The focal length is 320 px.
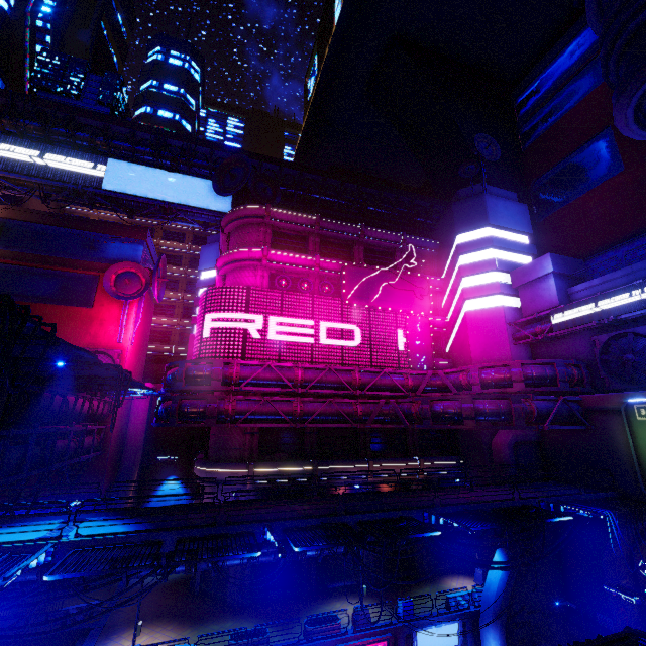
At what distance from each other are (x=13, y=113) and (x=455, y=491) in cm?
5117

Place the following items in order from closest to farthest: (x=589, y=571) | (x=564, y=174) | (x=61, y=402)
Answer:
(x=61, y=402) < (x=589, y=571) < (x=564, y=174)

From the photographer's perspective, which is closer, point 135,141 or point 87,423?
point 87,423

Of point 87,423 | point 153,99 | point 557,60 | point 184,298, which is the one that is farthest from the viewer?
point 153,99

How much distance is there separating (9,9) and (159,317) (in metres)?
74.5

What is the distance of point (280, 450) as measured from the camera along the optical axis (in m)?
26.9

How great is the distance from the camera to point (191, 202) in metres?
36.2

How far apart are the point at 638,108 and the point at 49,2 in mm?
106427

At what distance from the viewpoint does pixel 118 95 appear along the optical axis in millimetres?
64438

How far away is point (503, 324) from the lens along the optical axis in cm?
3030

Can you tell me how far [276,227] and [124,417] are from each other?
24.7 m

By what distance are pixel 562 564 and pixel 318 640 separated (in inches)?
705

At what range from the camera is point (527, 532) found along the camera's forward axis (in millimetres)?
19438

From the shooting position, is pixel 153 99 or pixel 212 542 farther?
pixel 153 99

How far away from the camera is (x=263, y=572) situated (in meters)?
24.2

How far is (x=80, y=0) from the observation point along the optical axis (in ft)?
235

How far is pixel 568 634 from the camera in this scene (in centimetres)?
2183

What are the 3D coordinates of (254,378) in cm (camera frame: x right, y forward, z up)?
(-520, 2467, -420)

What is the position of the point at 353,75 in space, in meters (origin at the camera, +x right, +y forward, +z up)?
(4.79, 50.22, 38.53)

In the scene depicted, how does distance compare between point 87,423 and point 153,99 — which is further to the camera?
point 153,99

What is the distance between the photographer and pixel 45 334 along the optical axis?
853cm

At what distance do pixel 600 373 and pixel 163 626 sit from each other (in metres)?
34.5

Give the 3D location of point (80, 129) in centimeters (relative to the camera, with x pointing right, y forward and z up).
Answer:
(-2595, 3453, 2066)
